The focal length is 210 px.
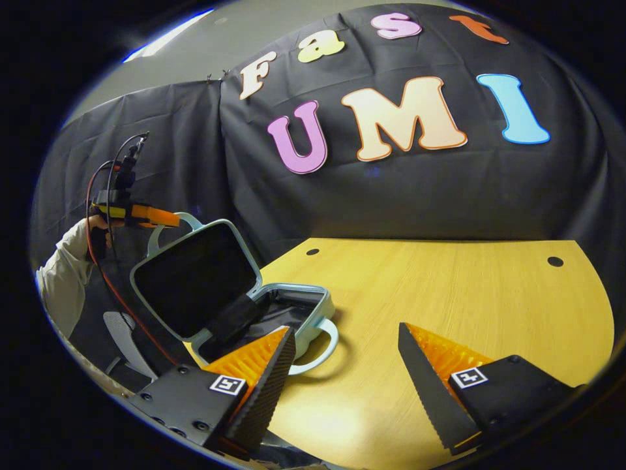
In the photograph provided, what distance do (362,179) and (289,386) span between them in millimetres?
707

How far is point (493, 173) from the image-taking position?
422 millimetres

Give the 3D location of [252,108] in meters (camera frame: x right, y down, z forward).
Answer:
(-0.337, -0.719, 0.843)

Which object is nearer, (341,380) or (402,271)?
(341,380)

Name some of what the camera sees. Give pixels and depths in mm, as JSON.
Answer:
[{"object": "suitcase lid", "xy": [194, 277], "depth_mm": 422}]

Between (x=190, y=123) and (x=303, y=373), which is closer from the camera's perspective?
(x=303, y=373)

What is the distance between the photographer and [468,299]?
347mm

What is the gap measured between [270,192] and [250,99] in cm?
59.6

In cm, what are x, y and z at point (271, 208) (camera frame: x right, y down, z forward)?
(-20.5, -14.6, 100.7)

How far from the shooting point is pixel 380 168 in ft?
2.089

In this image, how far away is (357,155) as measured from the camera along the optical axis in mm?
658

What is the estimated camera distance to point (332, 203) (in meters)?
0.801

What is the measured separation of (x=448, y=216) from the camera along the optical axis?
1.870 ft

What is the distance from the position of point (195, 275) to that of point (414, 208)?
26.58 inches

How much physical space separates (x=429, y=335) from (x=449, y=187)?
0.598m

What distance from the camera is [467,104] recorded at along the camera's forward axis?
14.94 inches

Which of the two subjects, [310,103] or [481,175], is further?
[310,103]

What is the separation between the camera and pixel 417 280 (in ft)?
1.585
